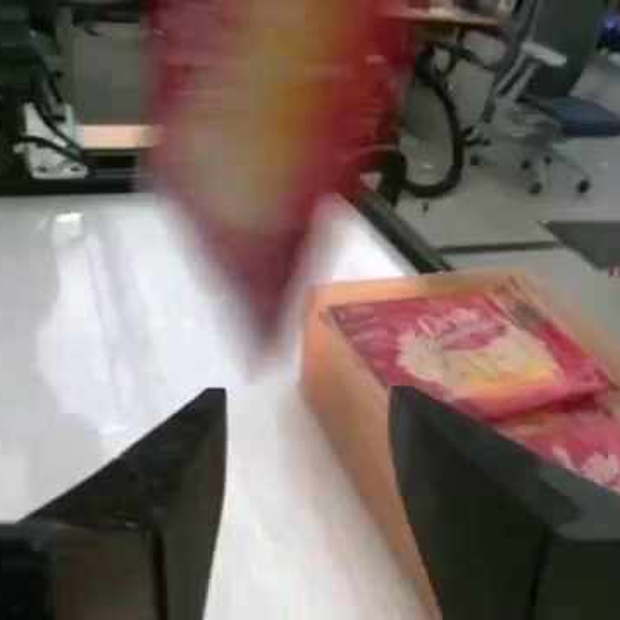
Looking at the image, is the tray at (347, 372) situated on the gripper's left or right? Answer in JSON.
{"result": "right"}
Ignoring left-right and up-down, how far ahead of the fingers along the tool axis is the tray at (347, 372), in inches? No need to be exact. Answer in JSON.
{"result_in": 7}
